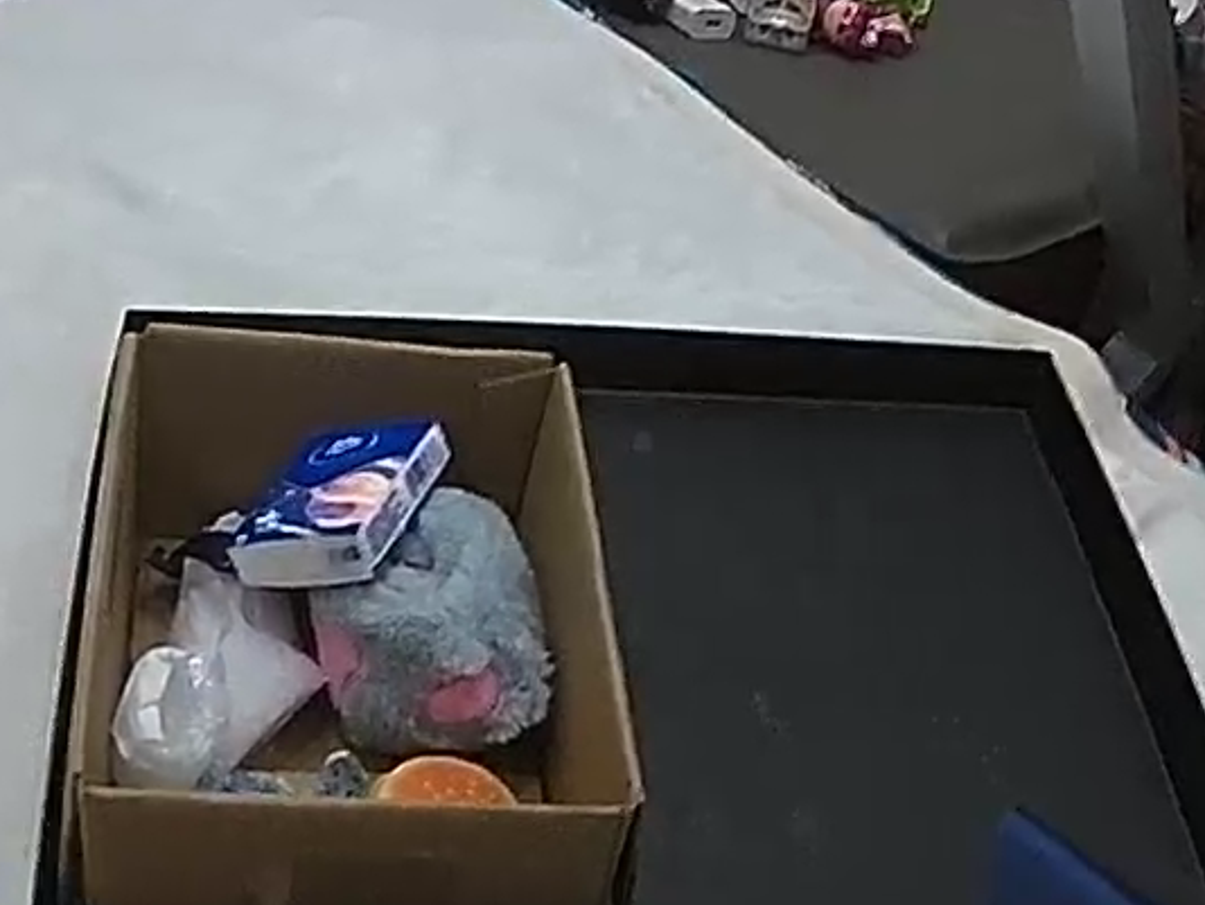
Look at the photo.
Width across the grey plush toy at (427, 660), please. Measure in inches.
Approximately 2.9 in.
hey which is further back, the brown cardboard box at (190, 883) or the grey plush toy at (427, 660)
I think the grey plush toy.
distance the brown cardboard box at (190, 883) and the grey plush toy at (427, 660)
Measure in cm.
That's roughly 10.8 cm.
